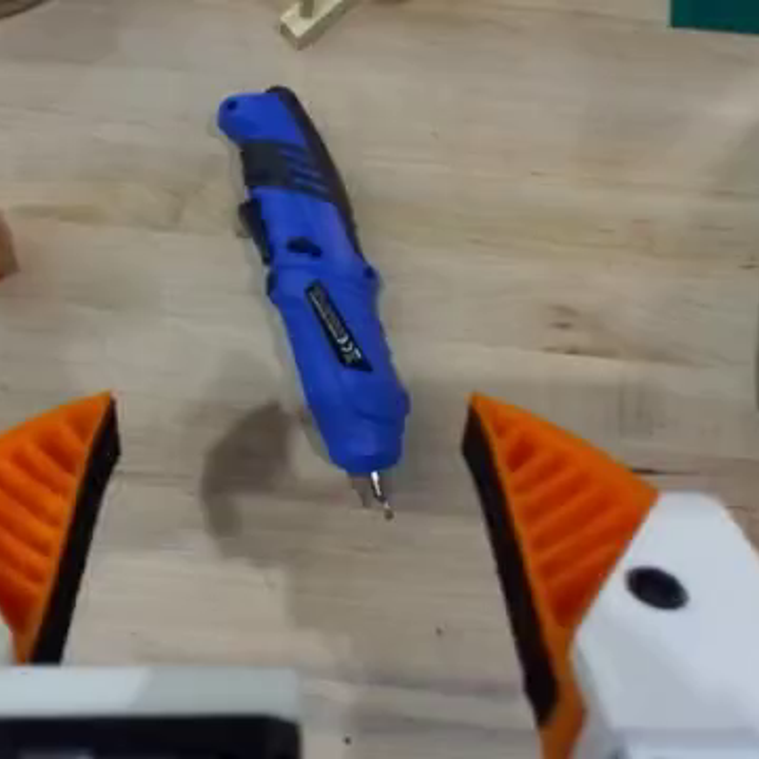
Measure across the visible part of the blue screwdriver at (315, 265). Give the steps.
Physical span ~ 19.9 cm
Opposite edges: (253, 93), (389, 467)
Span in the image = sqrt((389 - 253)**2 + (467 - 93)**2) = 398 px
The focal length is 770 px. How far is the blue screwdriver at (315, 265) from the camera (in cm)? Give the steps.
Distance from the camera = focal length * physical span / span in the image = 770 * 19.9 / 398 = 38.5 cm
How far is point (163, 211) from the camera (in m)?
0.422
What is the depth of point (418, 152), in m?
0.423
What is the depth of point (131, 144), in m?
0.426
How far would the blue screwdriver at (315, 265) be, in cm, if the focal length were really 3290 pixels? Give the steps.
Distance from the camera = focal length * physical span / span in the image = 3290 * 19.9 / 398 = 164.5 cm
